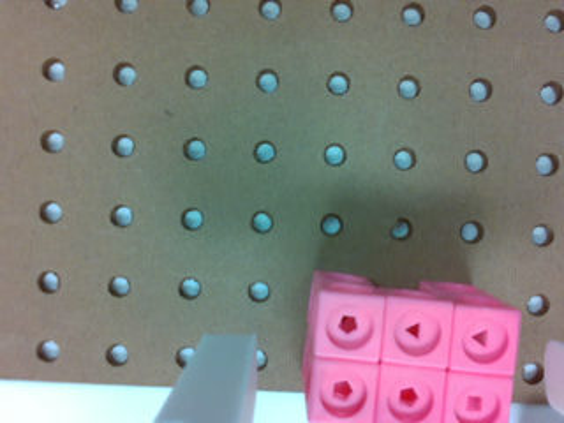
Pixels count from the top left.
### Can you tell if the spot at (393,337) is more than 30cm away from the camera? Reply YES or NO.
NO

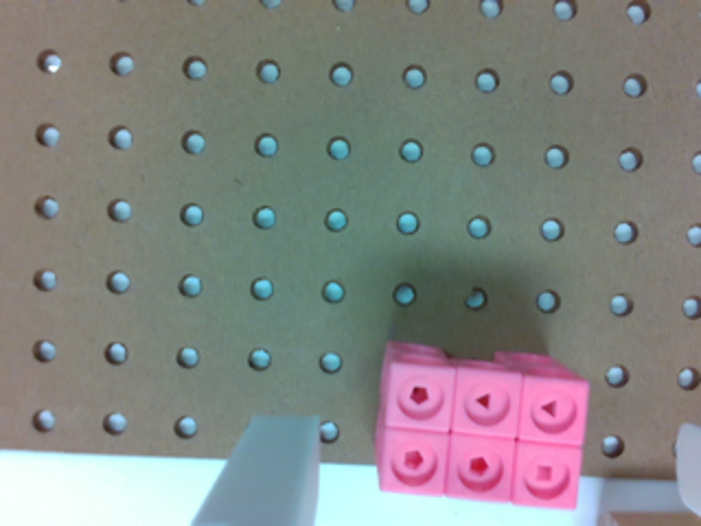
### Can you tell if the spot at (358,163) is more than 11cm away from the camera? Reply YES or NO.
YES

